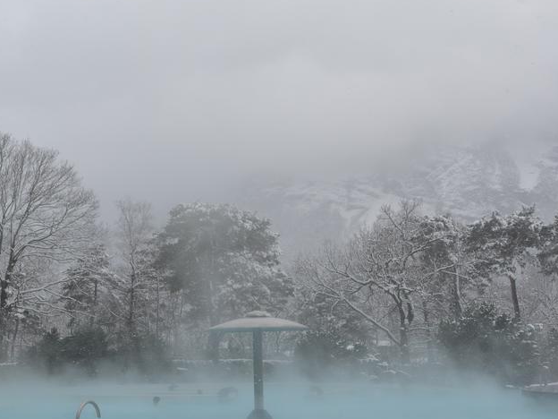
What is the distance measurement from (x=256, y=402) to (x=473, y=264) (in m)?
26.5

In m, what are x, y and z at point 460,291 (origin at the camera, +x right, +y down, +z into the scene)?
(10.39, 4.72, 42.10)

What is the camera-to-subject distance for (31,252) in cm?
3305

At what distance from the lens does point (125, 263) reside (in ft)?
159

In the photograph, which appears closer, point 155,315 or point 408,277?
point 408,277

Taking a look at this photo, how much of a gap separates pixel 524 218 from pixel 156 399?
25337 mm

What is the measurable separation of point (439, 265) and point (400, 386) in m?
13.2

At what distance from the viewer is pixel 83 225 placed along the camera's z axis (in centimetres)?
3383

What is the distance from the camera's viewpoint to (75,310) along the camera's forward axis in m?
34.5

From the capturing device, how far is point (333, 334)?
1294 inches

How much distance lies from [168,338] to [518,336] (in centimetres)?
2872

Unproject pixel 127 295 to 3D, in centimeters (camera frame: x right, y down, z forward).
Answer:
(-974, 555, 4515)

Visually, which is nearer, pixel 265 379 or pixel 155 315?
pixel 265 379

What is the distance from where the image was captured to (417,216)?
43103 mm

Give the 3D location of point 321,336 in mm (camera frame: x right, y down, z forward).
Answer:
(1919, 5767, 32684)

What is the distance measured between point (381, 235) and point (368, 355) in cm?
783

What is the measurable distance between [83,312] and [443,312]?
21.5 m

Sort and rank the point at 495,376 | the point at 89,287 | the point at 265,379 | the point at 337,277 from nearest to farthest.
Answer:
the point at 495,376, the point at 265,379, the point at 337,277, the point at 89,287

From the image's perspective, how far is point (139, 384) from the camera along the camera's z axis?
3179 centimetres

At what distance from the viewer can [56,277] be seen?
3913 cm

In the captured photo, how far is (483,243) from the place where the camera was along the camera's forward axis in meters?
40.6

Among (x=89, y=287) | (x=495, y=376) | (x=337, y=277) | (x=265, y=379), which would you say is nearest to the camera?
(x=495, y=376)
